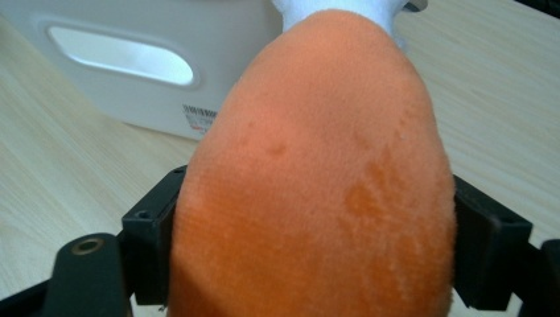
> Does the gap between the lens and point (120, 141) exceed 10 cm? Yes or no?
Yes.
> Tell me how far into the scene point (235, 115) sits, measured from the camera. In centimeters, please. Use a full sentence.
From the viewpoint of this photo, point (235, 115) is 6.8 cm away.
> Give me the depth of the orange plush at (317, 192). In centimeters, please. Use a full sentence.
The orange plush at (317, 192) sits 5.9 cm from the camera.
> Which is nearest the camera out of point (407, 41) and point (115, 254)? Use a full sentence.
Weighing point (407, 41) against point (115, 254) for camera distance, the nearer is point (115, 254).
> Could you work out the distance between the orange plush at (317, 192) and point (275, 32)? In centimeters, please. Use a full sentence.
The real-world distance between the orange plush at (317, 192) and point (275, 32) is approximately 9.5 cm.
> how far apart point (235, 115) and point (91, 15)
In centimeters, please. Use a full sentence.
Taking depth into account, point (235, 115) and point (91, 15) are 11.9 cm apart.
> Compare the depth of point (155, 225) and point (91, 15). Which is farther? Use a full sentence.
Checking point (155, 225) against point (91, 15), the farther from the camera turns out to be point (91, 15).
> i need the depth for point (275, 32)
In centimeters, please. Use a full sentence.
Point (275, 32) has a depth from the camera of 12.9 cm.
